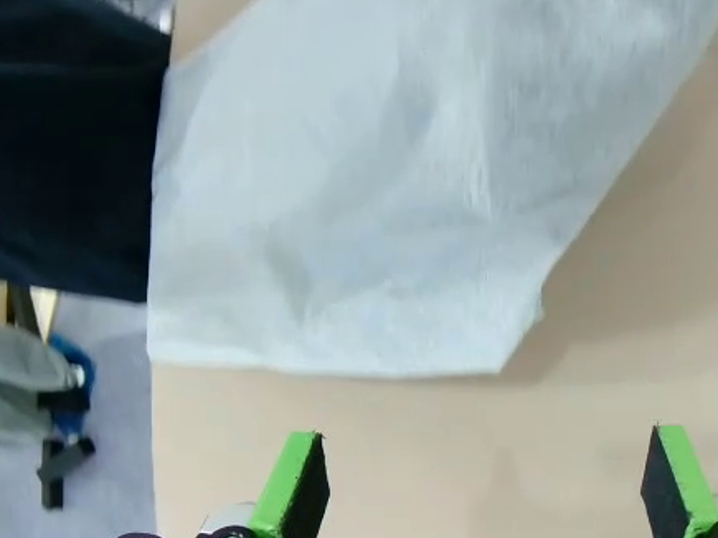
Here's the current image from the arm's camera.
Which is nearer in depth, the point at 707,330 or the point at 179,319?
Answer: Between the point at 707,330 and the point at 179,319, the one that comes first in depth is the point at 707,330.
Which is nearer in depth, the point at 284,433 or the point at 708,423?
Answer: Between the point at 284,433 and the point at 708,423, the one that comes first in depth is the point at 708,423.
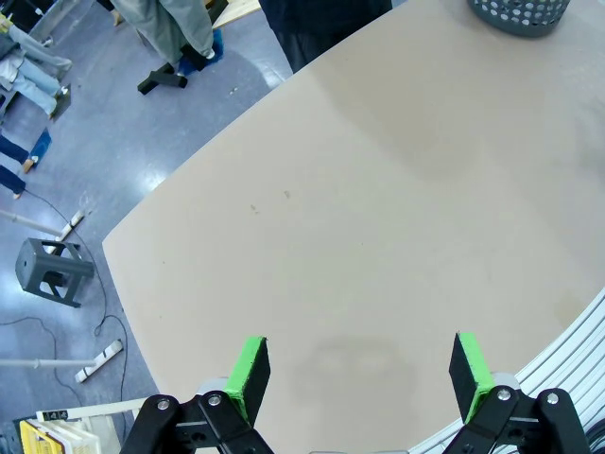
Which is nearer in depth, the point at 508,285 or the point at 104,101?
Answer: Between the point at 508,285 and the point at 104,101, the one that comes first in depth is the point at 508,285.
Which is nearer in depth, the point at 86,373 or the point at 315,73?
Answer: Between the point at 86,373 and the point at 315,73, the one that comes first in depth is the point at 315,73.
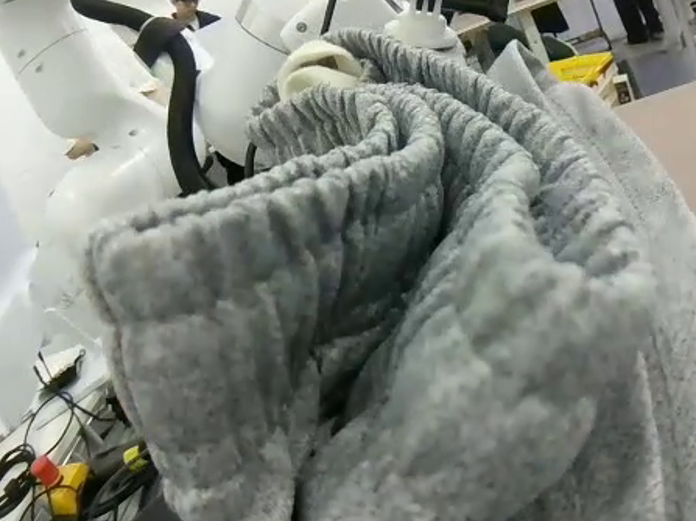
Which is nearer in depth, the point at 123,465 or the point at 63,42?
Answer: Between the point at 123,465 and the point at 63,42, the one that comes first in depth is the point at 63,42.
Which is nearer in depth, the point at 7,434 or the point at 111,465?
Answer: Between the point at 7,434 and the point at 111,465, the one that comes first in depth is the point at 111,465.
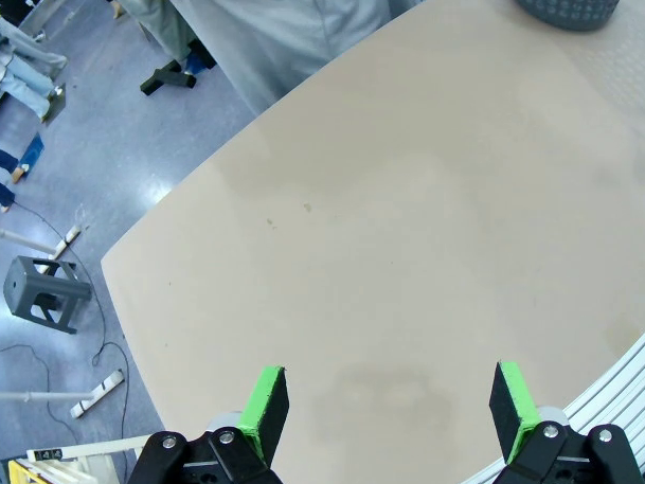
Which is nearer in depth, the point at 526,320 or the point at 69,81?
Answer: Between the point at 526,320 and the point at 69,81, the one that comes first in depth is the point at 526,320.
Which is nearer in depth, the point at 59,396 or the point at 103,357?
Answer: Between the point at 59,396 and the point at 103,357, the one that comes first in depth is the point at 59,396.
